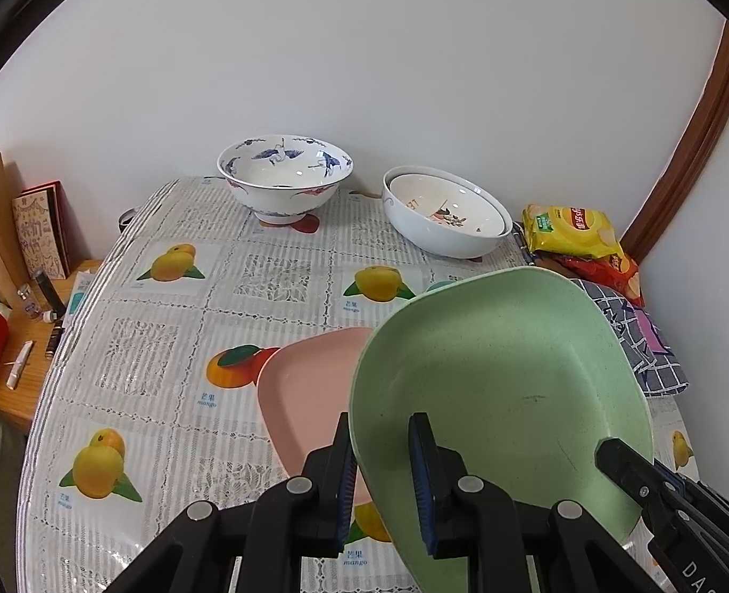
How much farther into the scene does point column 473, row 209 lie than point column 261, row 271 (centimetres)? About 14.4 centimetres.
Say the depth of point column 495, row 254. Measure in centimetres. About 49.5 centimetres.
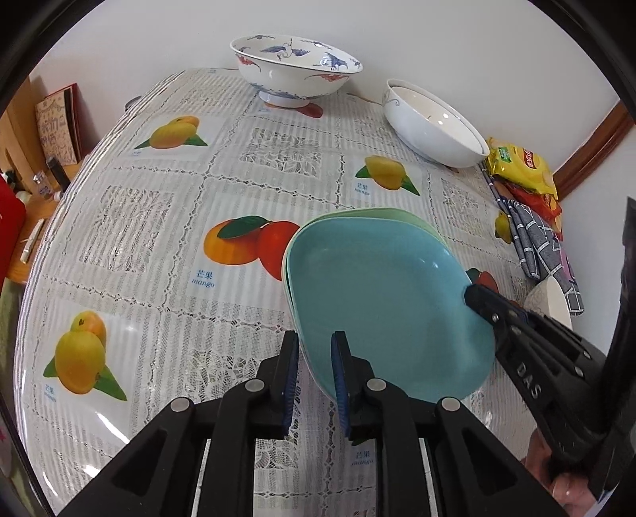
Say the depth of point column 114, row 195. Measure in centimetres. About 16.2 centimetres.
